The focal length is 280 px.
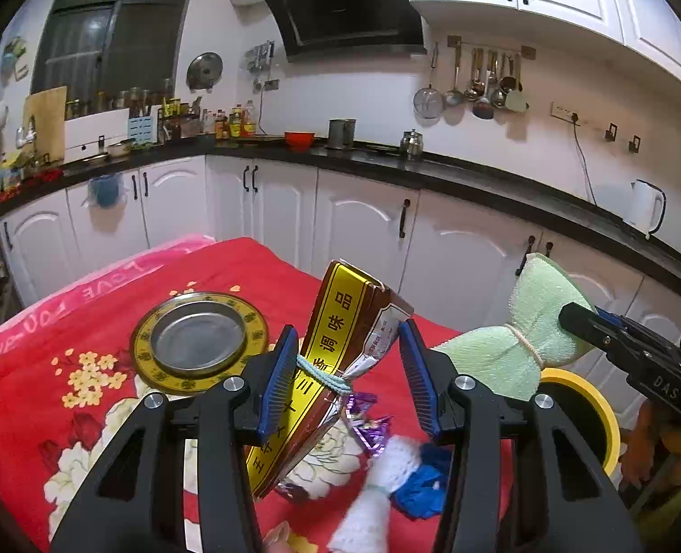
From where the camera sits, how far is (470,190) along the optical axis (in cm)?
68.2

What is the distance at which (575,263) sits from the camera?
1.870ft

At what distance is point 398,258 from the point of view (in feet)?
3.002

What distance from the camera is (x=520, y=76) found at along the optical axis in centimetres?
79.2

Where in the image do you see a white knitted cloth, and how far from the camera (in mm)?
[377, 496], 168 mm

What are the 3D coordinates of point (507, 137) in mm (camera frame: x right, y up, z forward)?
(758, 628, 971)

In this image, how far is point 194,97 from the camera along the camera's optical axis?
1507 mm

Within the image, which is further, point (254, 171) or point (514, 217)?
point (254, 171)

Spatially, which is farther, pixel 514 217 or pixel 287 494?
pixel 514 217

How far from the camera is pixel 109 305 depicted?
34.5cm

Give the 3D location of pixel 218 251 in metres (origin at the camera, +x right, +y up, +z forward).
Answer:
(-0.251, 0.050, 0.529)

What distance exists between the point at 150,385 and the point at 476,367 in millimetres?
328

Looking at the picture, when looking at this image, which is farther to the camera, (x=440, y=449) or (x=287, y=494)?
(x=440, y=449)

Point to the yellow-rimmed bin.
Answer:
(593, 402)

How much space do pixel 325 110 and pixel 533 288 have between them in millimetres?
1622

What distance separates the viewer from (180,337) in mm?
330

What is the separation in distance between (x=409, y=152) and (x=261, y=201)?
0.716 m

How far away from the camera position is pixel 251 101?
1607 mm

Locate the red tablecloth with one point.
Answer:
[77, 348]

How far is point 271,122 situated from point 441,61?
1.182 m
